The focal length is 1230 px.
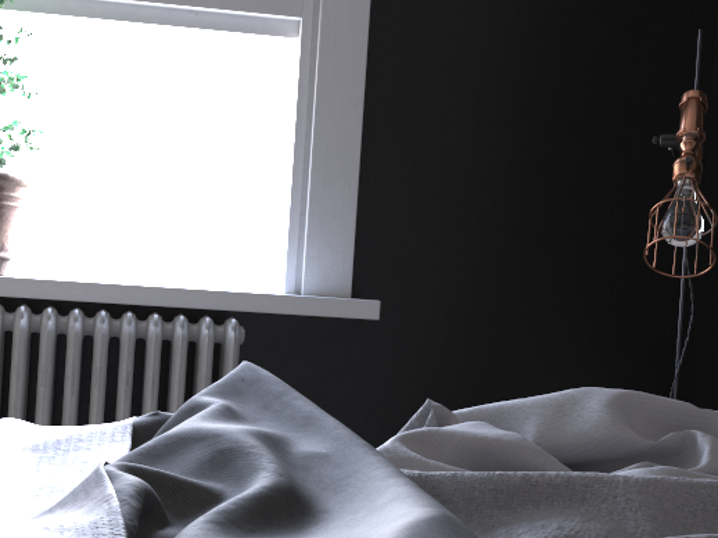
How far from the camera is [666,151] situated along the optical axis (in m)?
4.81

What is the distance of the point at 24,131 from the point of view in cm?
419

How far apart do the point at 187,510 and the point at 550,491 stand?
1.47ft

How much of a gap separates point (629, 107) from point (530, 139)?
0.42 m

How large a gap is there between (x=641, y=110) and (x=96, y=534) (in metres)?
4.09

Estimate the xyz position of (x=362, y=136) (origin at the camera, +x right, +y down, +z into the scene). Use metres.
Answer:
(0.01, -0.49, 4.57)

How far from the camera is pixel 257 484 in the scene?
49.0 inches

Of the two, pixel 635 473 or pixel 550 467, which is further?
pixel 550 467

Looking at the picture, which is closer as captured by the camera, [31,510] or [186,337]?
[31,510]

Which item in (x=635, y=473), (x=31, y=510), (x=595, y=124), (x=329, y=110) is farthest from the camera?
(x=595, y=124)

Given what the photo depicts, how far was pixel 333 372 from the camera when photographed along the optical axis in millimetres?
4545

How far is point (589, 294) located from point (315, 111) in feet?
4.19

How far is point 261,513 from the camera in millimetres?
1175

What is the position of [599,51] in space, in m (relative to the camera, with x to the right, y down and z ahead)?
(0.91, -0.83, 4.75)

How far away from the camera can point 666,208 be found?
4804mm

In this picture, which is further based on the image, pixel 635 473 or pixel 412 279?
pixel 412 279

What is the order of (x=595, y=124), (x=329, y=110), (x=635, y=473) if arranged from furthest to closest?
(x=595, y=124) > (x=329, y=110) > (x=635, y=473)

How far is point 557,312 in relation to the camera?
4718mm

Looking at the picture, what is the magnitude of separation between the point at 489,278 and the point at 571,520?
3299 mm

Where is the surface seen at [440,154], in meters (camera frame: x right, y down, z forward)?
(0.30, -0.43, 4.63)

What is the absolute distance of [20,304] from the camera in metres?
4.32

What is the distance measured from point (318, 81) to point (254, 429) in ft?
9.97

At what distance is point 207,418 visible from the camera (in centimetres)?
153
